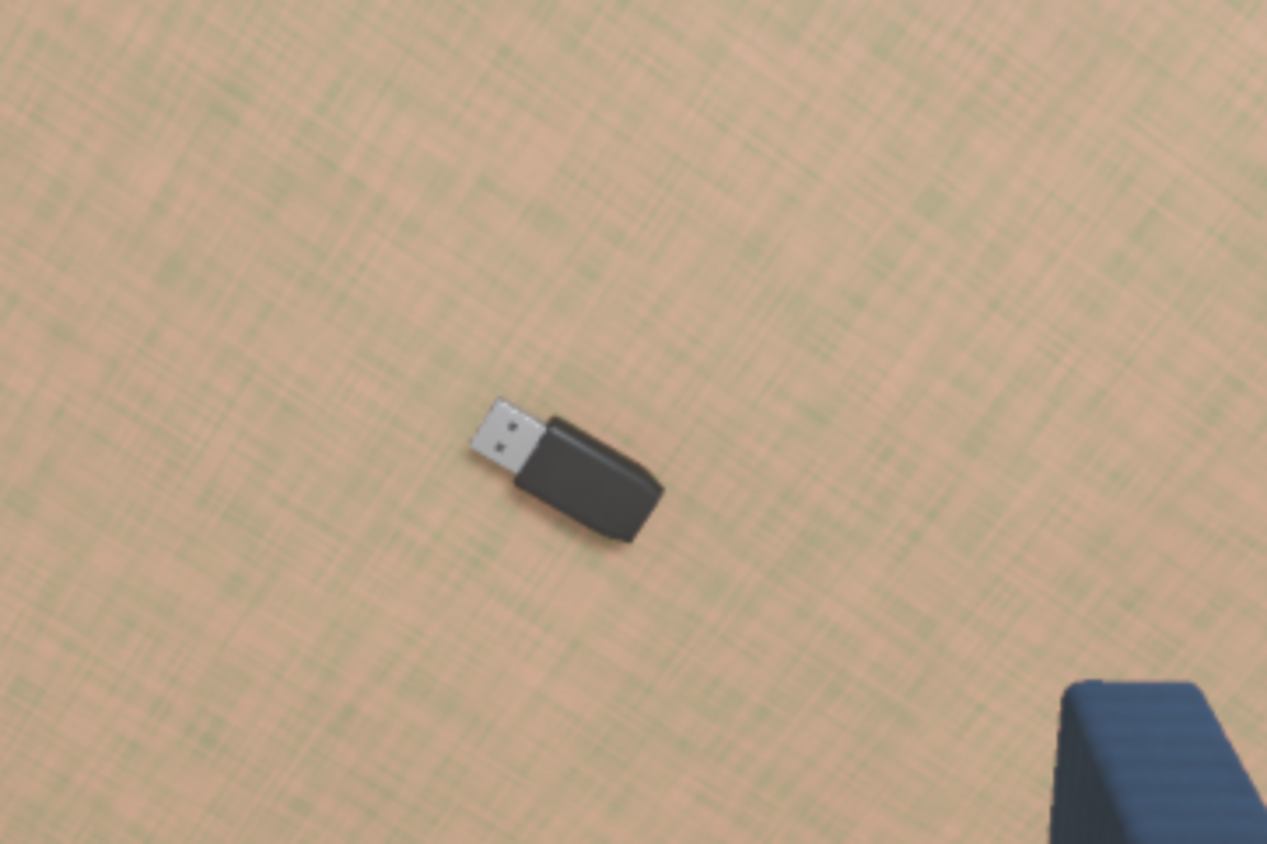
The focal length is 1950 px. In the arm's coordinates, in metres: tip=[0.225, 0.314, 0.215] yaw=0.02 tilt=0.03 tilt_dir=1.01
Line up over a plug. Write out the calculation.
Plug: at (568, 471)
Where the gripper would land: (598, 100)
Error right in the picture ≈ -0.005 m
Error up in the picture ≈ -0.075 m
Picture right, in the arm's axes = (cos(yaw), sin(yaw)) = (cos(0.02), sin(0.02)) = (1.000, 0.020)
Picture up, in the arm's axes = (-sin(yaw), cos(yaw)) = (-0.020, 1.000)
Move = error right · picture right + error up · picture up = -0.005 · (1.000, 0.020) + (-0.075) · (-0.020, 1.000) = (-0.004, -0.075) m
Goal = tip + move = (0.225, 0.314) + (-0.004, -0.075) = (0.221, 0.239) m
Length of the move = √((-0.004)² + (-0.075)²) = 0.075 m
Lined up already (within 0.02 m)? 0.075 ≥ 0.02, so no
